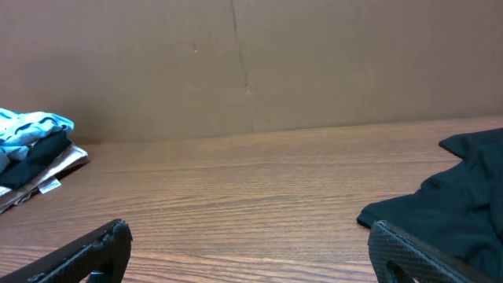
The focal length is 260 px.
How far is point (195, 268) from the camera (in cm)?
31.0
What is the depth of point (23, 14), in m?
0.594
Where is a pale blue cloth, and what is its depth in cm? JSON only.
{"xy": [27, 126], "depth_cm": 54.7}
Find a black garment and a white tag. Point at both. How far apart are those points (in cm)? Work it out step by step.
Black garment: pixel (23, 170), depth ≈ 51.5 cm
White tag: pixel (51, 183), depth ≈ 56.4 cm
Gap across the image ≈ 4.0 cm
Depth gap = 56.4 − 51.5 = 4.9 cm
Total distance = √(gap across the image² + depth gap²) = √(4.0² + 4.9²) = 6.3 cm
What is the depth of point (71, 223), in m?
0.430
